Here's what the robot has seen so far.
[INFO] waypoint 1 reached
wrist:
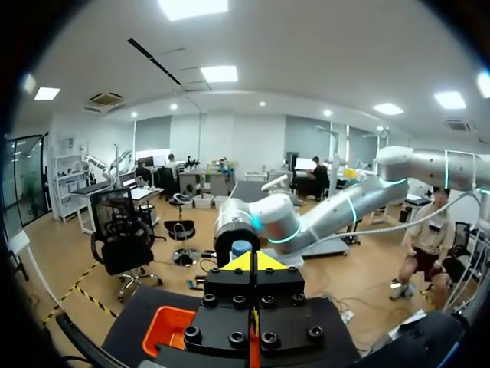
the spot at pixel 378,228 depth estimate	256 cm
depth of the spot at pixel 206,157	468 cm
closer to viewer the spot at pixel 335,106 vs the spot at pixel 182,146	The spot at pixel 335,106
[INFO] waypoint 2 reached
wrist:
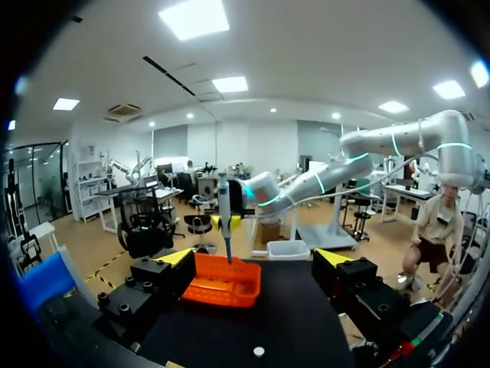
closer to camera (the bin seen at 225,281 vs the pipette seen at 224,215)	The pipette
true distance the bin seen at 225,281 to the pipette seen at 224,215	30 cm
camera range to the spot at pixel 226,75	220 cm
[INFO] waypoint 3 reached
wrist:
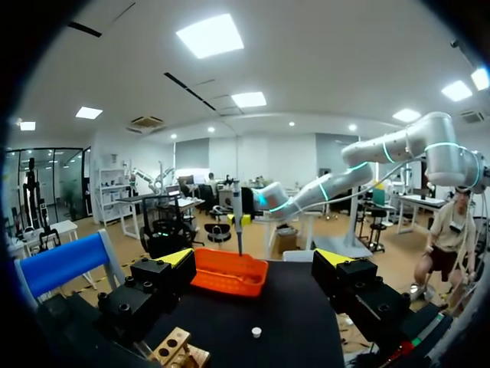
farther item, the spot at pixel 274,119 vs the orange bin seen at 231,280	The spot at pixel 274,119
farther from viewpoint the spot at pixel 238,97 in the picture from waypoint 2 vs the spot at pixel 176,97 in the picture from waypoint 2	The spot at pixel 238,97 in the picture from waypoint 2
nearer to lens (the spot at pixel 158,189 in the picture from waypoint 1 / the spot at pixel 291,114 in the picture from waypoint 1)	The spot at pixel 158,189 in the picture from waypoint 1
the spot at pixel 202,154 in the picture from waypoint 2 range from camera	515 cm
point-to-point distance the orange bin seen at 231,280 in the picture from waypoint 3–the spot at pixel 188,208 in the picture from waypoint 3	185 cm
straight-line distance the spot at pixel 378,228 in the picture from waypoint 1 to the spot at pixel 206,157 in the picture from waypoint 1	484 cm
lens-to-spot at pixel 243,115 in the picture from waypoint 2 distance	452 cm
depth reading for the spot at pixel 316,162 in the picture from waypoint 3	502 cm
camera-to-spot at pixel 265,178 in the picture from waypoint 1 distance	339 cm
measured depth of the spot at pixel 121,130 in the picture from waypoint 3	328 cm
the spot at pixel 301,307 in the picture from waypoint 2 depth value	37 cm
